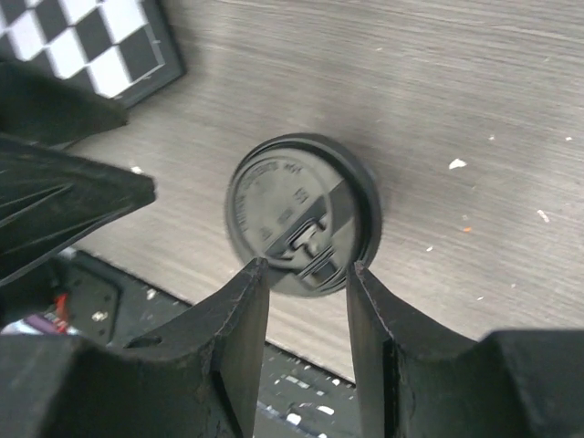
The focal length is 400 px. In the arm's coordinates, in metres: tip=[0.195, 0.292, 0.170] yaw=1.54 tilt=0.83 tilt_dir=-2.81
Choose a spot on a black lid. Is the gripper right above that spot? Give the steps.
Black lid: at (301, 203)
Where the gripper would land: (344, 249)
Error right in the picture ≈ -0.024 m
Error up in the picture ≈ 0.022 m
Picture right, in the arm's axes = (cos(yaw), sin(yaw)) = (cos(1.54), sin(1.54)) = (0.031, 1.000)
Picture up, in the arm's axes = (-sin(yaw), cos(yaw)) = (-1.000, 0.031)
Move = error right × picture right + error up × picture up = -0.024 × (0.031, 1.000) + 0.022 × (-1.000, 0.031) = (-0.023, -0.023) m
Target = tip + move = (0.195, 0.292) + (-0.023, -0.023) = (0.172, 0.269) m
Length of the move = √((-0.023)² + (-0.023)²) = 0.033 m
Lined up (within 0.02 m)? 0.033 ≥ 0.02, so no
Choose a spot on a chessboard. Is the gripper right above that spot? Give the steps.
Chessboard: at (98, 43)
Where the gripper would land: (344, 249)
Error right in the picture ≈ -0.240 m
Error up in the picture ≈ 0.150 m
Picture right, in the arm's axes = (cos(yaw), sin(yaw)) = (cos(1.54), sin(1.54)) = (0.031, 1.000)
Picture up, in the arm's axes = (-sin(yaw), cos(yaw)) = (-1.000, 0.031)
Move = error right × picture right + error up × picture up = -0.240 × (0.031, 1.000) + 0.150 × (-1.000, 0.031) = (-0.157, -0.235) m
Target = tip + move = (0.195, 0.292) + (-0.157, -0.235) = (0.038, 0.057) m
Length of the move = √((-0.157)² + (-0.235)²) = 0.283 m
Lined up (within 0.02 m)? 0.283 ≥ 0.02, so no
